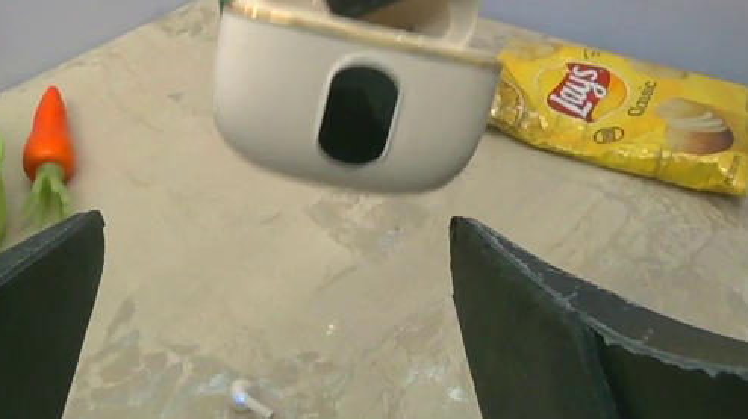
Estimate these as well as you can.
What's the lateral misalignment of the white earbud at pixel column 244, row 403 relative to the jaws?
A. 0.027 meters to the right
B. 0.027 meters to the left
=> B. 0.027 meters to the left
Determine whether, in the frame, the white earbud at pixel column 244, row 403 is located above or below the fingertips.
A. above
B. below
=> B. below
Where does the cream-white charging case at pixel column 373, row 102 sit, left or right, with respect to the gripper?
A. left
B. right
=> B. right
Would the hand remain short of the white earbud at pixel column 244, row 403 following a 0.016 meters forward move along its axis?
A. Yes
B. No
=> A. Yes
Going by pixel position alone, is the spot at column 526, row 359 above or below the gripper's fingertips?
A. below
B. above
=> A. below
